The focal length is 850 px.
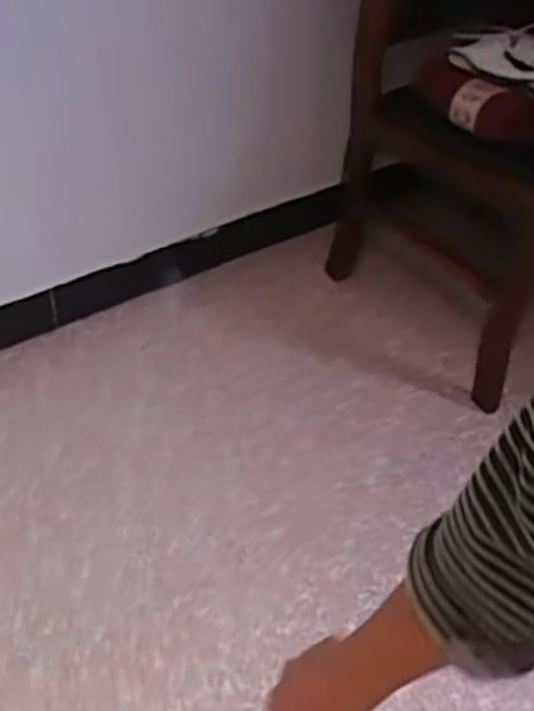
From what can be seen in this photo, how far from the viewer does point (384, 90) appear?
5.011ft

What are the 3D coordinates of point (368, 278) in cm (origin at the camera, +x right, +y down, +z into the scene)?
(20.6, -15.6, 172.0)

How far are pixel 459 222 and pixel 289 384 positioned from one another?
18.12 inches

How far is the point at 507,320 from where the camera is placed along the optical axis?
1.625 metres

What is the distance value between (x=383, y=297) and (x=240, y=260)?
332mm

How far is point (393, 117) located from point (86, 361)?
721 mm

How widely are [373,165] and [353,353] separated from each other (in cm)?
35.9

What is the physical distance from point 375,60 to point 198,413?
685mm

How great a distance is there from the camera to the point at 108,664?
1174mm

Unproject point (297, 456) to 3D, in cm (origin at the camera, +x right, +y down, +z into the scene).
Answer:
(5.2, 17.2, 144.1)

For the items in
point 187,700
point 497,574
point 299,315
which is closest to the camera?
point 497,574

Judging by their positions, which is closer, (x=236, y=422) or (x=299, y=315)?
(x=236, y=422)

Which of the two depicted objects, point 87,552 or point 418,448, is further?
point 418,448

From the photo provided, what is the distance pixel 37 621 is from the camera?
1.211 metres

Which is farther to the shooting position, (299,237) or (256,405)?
(299,237)

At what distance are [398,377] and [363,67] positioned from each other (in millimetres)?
561

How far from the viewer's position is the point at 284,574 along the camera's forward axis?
1298 millimetres

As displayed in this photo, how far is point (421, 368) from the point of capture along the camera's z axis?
1.597 metres

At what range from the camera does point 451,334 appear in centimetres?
162.2

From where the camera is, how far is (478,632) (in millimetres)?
430

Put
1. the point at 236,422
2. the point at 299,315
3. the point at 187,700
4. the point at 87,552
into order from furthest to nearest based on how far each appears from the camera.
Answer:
the point at 299,315 > the point at 236,422 > the point at 87,552 > the point at 187,700

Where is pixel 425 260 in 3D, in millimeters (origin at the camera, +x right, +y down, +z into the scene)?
(312, -186, 1669)

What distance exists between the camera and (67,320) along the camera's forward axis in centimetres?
162.2
